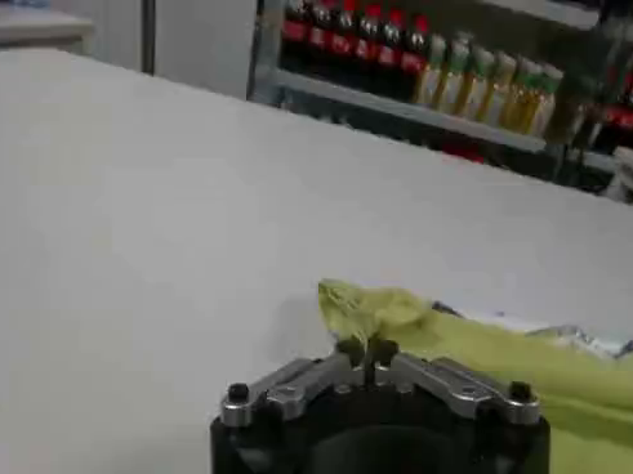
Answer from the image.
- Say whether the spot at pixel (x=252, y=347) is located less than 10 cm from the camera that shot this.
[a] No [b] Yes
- [a] No
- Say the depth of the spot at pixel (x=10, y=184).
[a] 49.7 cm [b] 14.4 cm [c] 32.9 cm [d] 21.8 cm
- [c] 32.9 cm
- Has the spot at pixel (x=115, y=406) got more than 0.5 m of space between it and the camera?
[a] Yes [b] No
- [b] No
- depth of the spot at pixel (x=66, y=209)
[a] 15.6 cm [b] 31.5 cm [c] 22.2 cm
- [b] 31.5 cm
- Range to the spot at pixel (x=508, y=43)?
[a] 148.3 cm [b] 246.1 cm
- [a] 148.3 cm
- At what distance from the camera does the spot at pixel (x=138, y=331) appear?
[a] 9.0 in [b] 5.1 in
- [a] 9.0 in
